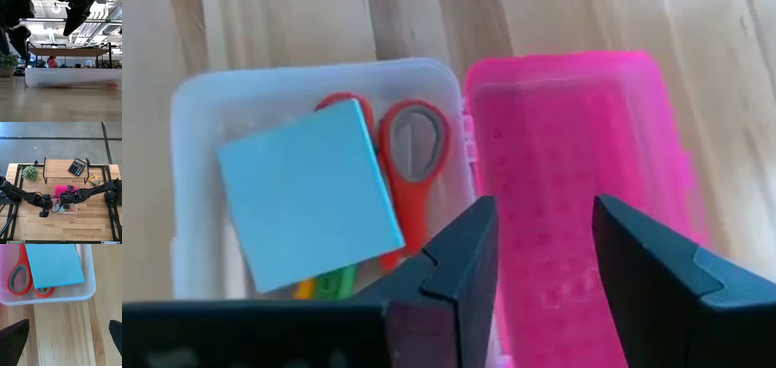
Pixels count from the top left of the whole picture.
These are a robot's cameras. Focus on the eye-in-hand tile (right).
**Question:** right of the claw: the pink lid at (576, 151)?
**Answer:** Yes.

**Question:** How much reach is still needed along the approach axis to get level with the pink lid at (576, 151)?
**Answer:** 16.5 centimeters.

